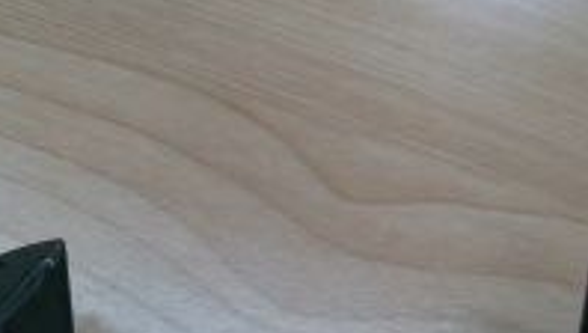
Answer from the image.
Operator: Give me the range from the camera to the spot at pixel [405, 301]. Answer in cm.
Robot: Approximately 11.2 centimeters
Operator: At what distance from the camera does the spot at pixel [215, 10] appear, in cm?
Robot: Approximately 14.5 centimeters
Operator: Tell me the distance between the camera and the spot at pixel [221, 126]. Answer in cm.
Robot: Approximately 12.8 centimeters
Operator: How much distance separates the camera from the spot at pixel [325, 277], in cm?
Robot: Approximately 11.3 centimeters
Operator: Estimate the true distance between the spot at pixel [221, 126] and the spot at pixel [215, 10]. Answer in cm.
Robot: Approximately 3.1 centimeters
